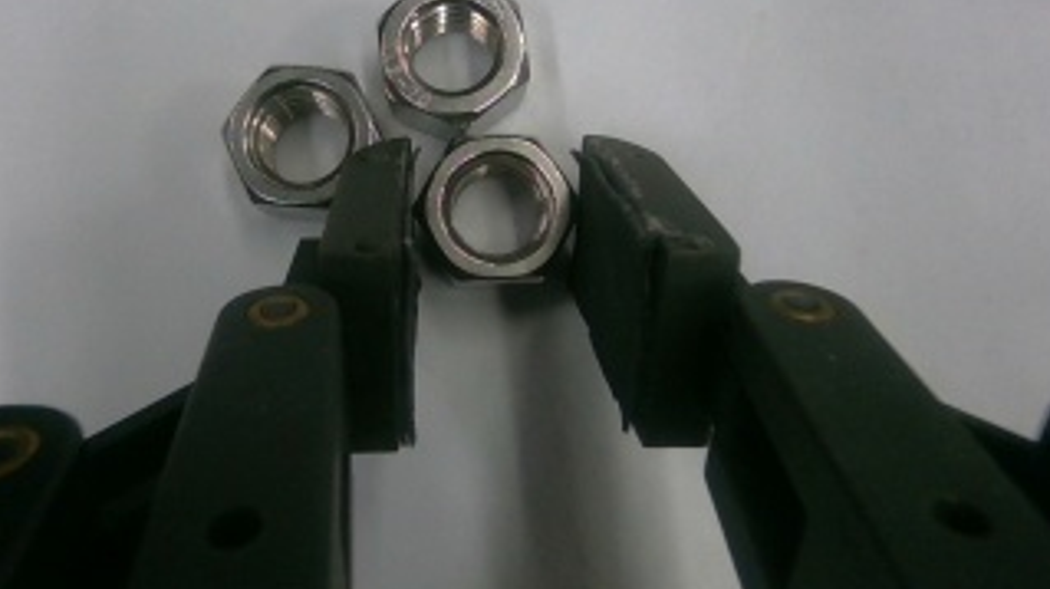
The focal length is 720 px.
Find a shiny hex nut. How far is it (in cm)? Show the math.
Pixel: (511, 159)
Edges: (493, 136), (493, 281)
Apparent span = 281 - 136 = 145 px
Physical span ≈ 1.9 cm
Depth = focal length * physical span / apparent span = 720 * 1.9 / 145 = 9.4 cm
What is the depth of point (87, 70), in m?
0.115
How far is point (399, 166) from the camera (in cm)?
9.1
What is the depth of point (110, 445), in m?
0.065
